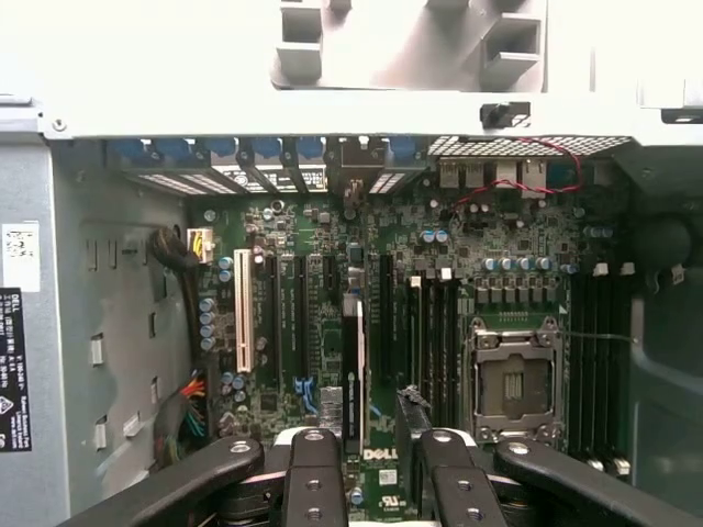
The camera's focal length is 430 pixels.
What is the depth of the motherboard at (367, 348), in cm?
31.3
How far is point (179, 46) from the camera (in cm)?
31.4
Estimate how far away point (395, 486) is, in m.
0.325
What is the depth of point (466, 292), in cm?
32.0
